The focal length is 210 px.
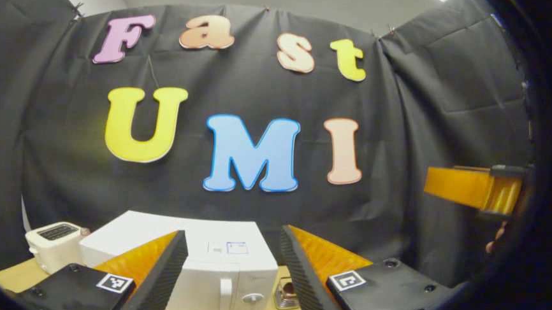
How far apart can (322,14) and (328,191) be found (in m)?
1.780

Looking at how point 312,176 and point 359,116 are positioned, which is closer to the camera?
point 312,176

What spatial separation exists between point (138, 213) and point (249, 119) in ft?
1.880

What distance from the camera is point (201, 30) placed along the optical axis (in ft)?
2.605

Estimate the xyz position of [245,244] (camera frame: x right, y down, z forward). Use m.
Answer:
(-0.066, 0.259, 0.471)

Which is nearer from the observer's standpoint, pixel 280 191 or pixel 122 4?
pixel 280 191

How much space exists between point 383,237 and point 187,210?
906mm

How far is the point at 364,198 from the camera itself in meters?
0.855

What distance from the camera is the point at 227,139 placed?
73.6 centimetres

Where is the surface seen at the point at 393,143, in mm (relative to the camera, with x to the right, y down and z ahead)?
(611, -50, 921)

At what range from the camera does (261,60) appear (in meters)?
0.839

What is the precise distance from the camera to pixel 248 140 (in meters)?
0.757

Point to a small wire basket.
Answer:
[286,294]

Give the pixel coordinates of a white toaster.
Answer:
[53, 243]

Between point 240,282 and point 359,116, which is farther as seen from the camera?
point 359,116

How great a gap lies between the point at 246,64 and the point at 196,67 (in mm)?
225

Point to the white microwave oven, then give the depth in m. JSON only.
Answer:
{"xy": [211, 274], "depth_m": 0.326}

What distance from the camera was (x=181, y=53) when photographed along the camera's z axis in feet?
2.440

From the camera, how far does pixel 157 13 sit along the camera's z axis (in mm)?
754

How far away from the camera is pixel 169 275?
0.290 ft
